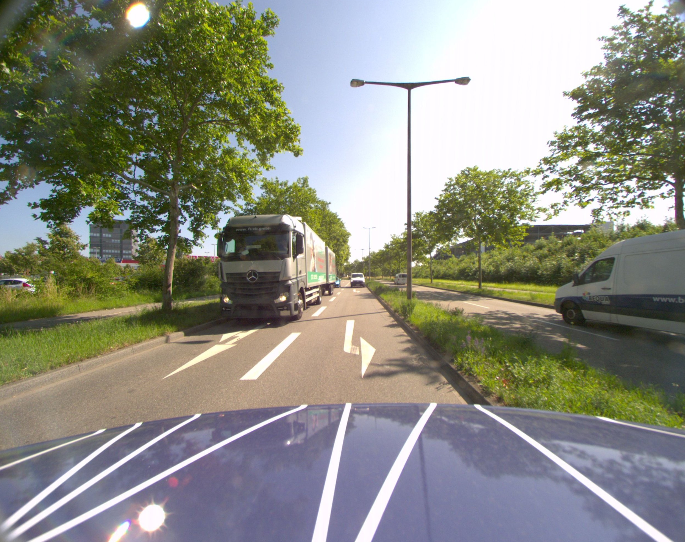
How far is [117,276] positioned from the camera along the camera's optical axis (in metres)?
15.3

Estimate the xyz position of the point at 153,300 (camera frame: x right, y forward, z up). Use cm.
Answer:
(-1183, 1603, -184)

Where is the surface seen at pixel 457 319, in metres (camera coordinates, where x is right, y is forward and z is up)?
(3.61, 7.69, -1.52)

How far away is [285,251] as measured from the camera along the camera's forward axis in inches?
355

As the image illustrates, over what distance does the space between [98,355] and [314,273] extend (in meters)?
8.01

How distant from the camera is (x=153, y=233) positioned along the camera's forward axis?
11476 millimetres

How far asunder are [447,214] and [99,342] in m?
25.8

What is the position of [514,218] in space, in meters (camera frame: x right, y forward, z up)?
(14.08, 20.28, 4.23)

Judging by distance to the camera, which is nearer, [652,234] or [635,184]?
[635,184]

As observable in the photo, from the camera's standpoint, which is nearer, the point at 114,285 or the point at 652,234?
the point at 114,285

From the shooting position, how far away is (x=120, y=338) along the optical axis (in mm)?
6019

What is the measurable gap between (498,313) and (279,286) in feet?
31.9

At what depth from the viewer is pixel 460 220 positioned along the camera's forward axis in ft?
69.1

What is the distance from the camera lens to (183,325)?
25.7ft

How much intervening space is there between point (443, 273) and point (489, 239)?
41749mm

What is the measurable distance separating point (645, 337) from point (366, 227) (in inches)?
1577

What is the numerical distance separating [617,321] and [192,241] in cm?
1480

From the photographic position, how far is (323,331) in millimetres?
7659

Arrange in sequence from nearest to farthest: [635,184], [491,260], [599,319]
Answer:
[599,319]
[635,184]
[491,260]

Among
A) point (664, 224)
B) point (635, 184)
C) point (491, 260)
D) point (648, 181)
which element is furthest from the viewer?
point (491, 260)

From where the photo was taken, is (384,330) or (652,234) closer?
(384,330)

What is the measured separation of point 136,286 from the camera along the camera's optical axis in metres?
17.7

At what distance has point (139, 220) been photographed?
10899 millimetres
